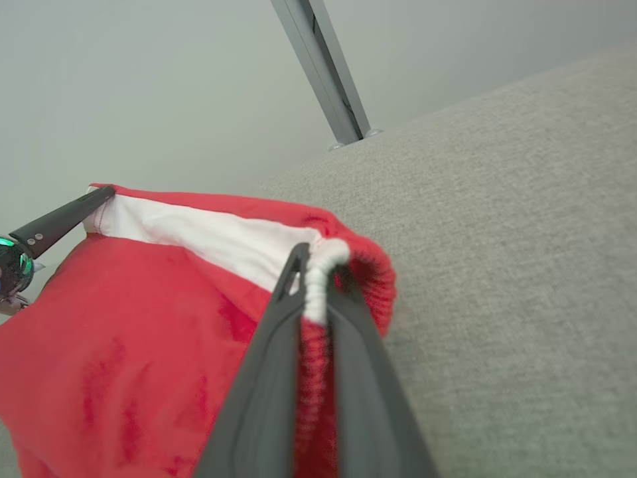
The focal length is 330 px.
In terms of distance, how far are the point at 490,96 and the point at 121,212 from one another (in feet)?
1.015

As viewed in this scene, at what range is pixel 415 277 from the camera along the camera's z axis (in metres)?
0.136

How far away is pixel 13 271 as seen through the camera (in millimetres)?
230

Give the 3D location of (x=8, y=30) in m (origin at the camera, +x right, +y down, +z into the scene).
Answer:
(-0.524, -0.351, 0.510)

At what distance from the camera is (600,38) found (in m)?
0.417

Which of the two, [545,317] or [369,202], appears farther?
[369,202]

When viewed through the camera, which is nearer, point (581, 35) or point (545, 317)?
point (545, 317)

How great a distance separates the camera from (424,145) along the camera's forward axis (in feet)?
0.727

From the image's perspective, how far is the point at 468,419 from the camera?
0.091 m

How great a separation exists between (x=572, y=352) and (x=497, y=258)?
0.042m

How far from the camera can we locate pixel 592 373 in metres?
0.086

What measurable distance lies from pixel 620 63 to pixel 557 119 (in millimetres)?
76

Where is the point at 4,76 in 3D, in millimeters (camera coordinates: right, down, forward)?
(-575, -299, 560)

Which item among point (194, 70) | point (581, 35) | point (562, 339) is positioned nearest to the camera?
point (562, 339)

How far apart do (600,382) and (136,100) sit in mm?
689

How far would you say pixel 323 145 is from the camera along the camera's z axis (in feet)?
1.912

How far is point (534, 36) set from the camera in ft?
1.416

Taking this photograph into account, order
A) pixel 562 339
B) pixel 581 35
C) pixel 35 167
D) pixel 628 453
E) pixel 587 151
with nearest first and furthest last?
pixel 628 453 < pixel 562 339 < pixel 587 151 < pixel 581 35 < pixel 35 167

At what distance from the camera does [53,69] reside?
0.545 meters

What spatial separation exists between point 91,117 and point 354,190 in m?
0.627

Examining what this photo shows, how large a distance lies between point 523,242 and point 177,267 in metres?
0.186

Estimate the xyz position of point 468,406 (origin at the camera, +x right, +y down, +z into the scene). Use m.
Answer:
(0.044, 0.049, 0.094)

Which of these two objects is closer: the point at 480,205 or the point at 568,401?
the point at 568,401
